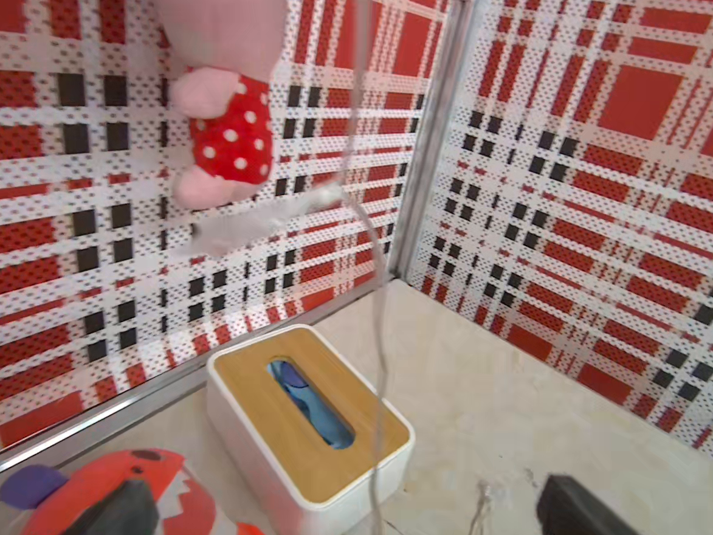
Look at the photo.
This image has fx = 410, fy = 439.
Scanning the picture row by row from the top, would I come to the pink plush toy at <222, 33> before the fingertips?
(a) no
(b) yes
(b)

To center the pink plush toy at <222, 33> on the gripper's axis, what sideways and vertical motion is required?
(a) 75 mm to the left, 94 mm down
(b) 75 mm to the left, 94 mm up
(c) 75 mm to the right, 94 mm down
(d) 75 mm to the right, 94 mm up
(b)

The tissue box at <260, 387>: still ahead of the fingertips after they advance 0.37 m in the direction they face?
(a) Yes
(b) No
(b)

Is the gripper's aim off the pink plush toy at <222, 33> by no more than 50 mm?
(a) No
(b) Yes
(a)

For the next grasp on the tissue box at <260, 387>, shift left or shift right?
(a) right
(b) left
(b)

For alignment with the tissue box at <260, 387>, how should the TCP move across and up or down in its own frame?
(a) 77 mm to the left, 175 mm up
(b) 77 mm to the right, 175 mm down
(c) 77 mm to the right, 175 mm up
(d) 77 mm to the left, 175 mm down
(d)

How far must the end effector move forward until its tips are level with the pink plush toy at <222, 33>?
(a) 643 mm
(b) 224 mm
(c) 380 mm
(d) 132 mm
(b)

